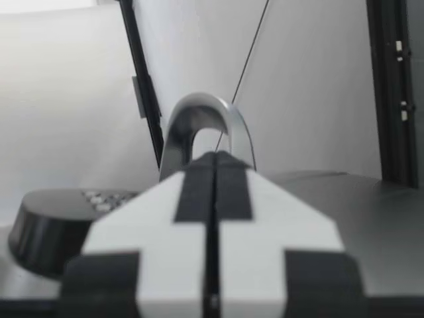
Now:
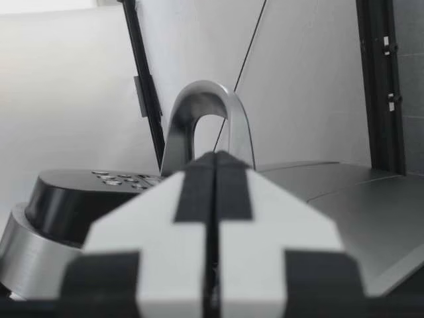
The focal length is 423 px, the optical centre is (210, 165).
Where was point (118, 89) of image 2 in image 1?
[116, 90]
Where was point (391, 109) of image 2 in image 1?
[403, 118]
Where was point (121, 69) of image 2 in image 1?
[119, 69]
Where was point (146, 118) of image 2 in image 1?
[144, 119]
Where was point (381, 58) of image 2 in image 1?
[394, 64]
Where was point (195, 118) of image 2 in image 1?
[193, 131]
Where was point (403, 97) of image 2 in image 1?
[417, 106]
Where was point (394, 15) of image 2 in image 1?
[407, 18]
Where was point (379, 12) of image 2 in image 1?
[392, 15]
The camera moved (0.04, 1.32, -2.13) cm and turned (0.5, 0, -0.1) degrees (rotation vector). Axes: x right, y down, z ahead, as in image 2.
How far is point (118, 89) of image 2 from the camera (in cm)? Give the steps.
In image 1: (116, 90)
Lens distortion: small
Corrected for the turn = (116, 90) rotated by (-0.5, 0, 0.1) degrees = (116, 94)
Parallax in y = 94 - 89 = 5 px, too small to triangulate
Depth by eye: about 90.0 cm
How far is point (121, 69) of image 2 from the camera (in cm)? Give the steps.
In image 1: (119, 69)
Lens distortion: small
Corrected for the turn = (119, 69) rotated by (-0.5, 0, 0.1) degrees = (119, 73)
Parallax in y = 73 - 69 = 4 px, too small to triangulate
Depth by eye: about 89.3 cm
